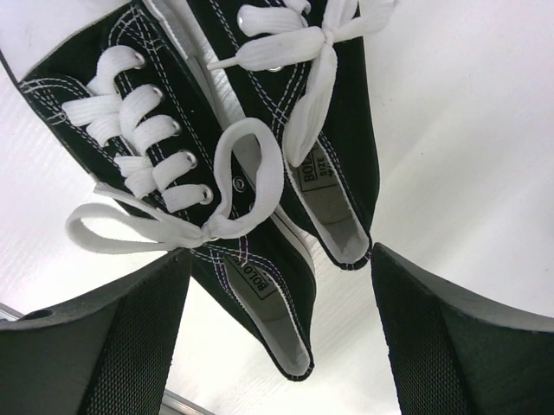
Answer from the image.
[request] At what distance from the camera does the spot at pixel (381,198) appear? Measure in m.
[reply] Around 0.230 meters.
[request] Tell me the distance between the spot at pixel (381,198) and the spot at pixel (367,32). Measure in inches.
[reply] Just about 4.7 inches.
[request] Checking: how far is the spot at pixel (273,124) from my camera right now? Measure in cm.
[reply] 14.2 centimeters from the camera.
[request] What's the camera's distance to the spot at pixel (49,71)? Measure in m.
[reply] Depth: 0.153 meters.
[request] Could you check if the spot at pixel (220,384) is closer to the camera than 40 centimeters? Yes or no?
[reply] Yes
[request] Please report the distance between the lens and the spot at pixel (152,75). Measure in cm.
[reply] 15.1 centimeters.
